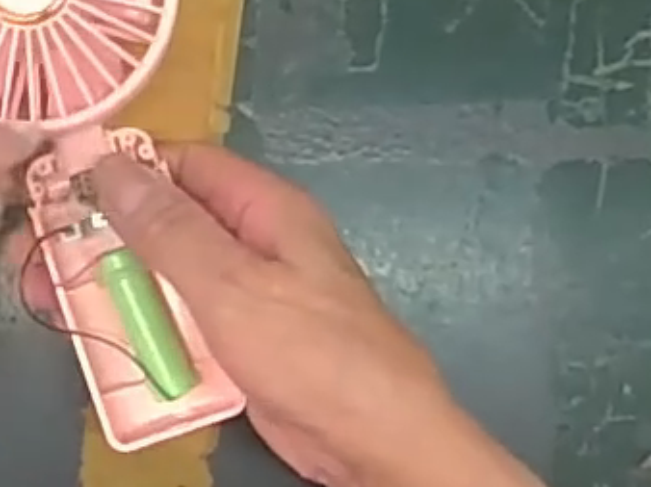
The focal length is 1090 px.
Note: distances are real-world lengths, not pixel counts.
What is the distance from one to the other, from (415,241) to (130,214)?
0.365 ft

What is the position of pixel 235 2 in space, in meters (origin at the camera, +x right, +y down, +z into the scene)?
(-0.030, -0.080, 0.364)

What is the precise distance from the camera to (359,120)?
37.5 centimetres

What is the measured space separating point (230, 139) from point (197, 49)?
0.032 meters

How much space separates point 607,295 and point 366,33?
0.123 metres

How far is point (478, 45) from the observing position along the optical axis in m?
0.384

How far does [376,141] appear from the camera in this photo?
0.377 metres

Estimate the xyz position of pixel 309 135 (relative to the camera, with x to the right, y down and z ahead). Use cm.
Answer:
(-0.6, -3.6, 37.1)

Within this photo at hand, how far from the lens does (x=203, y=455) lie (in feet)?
1.182

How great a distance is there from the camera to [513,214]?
386 mm

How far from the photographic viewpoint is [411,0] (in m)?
0.377

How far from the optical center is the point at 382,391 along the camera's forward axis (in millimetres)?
292

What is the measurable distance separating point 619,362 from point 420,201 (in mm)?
89

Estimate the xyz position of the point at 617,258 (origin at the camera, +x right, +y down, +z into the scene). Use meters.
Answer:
(0.098, 0.005, 0.393)

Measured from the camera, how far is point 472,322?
38.4 centimetres

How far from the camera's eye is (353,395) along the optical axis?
0.952 feet

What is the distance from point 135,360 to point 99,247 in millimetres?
37
